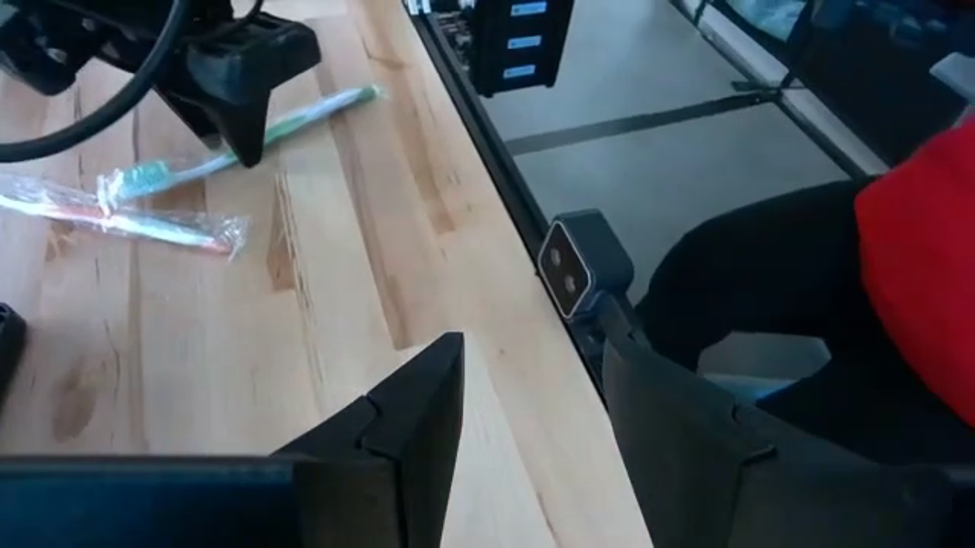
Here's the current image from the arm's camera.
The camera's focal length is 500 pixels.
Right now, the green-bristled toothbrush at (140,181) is 304 mm from the gripper tips.
